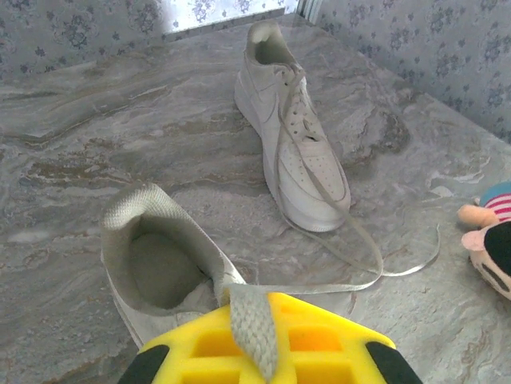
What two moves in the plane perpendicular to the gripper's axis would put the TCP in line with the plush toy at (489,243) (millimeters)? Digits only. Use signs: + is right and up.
234, -114
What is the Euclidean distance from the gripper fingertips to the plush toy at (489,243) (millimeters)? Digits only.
329
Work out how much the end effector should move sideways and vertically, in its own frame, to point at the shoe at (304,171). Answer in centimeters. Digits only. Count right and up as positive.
4.4, -5.3
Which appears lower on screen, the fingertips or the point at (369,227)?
the fingertips
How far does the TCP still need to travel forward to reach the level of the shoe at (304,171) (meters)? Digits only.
0.244
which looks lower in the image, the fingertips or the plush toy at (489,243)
the fingertips
